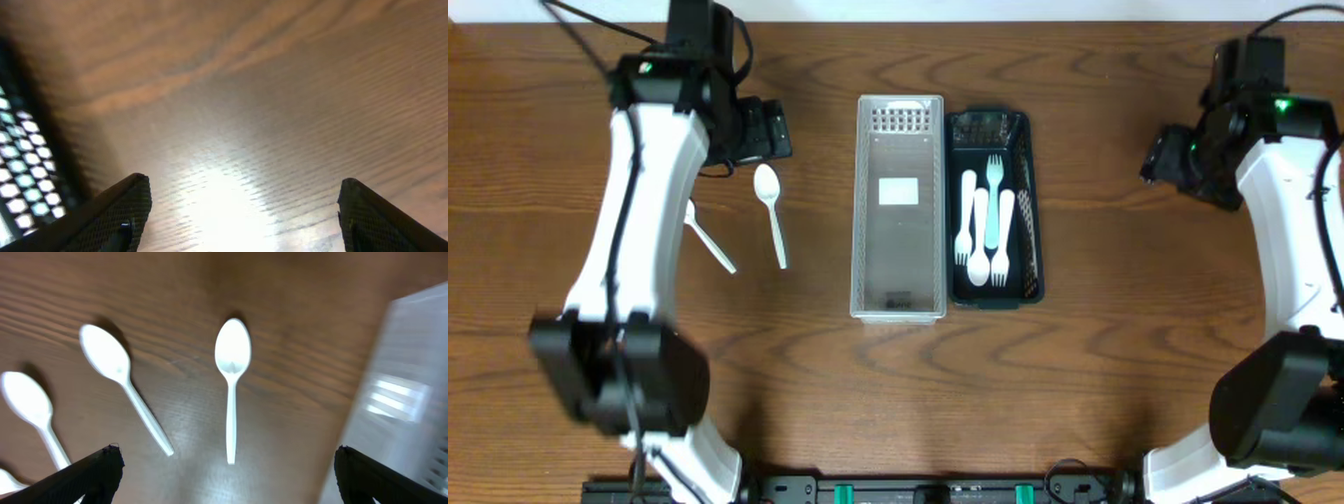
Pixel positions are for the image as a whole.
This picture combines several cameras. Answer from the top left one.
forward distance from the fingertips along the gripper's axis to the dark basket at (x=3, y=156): 9 centimetres
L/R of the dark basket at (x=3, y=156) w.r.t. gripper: left
